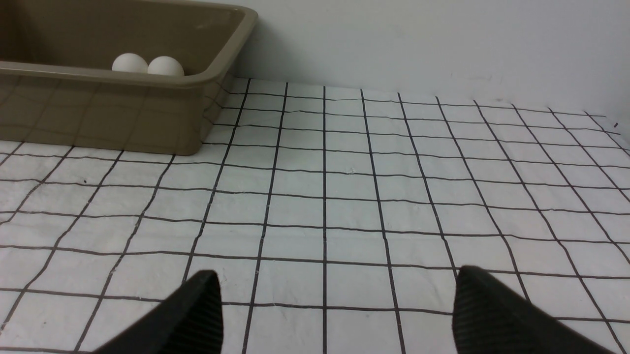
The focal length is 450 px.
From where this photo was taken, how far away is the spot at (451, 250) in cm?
about 35.5 cm

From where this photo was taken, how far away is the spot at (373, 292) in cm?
about 31.4 cm

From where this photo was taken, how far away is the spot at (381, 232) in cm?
about 36.5 cm

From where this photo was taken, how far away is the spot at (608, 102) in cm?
about 59.0 cm

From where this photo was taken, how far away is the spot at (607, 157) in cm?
about 50.1 cm

